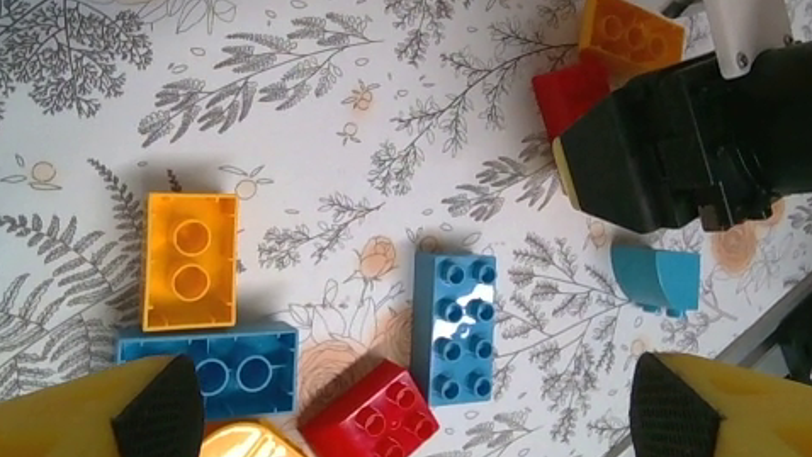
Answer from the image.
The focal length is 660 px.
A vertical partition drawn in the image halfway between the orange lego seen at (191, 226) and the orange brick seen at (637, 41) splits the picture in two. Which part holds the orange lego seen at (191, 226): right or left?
left

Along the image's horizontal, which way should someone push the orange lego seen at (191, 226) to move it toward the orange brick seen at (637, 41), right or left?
right

